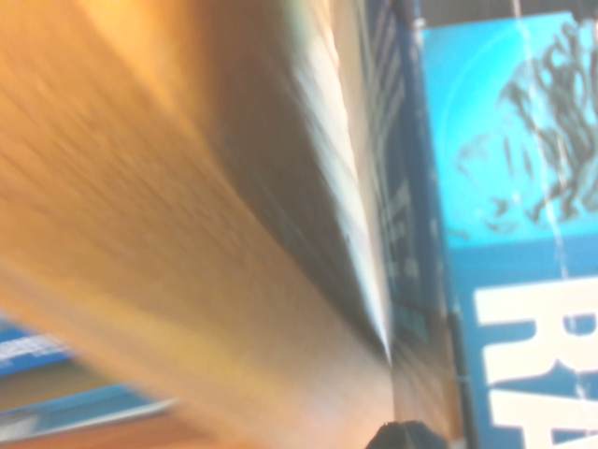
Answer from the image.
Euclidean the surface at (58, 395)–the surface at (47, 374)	14 millimeters
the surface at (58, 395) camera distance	319 millimeters
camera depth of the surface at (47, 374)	324 millimeters
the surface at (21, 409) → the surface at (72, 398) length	35 millimeters
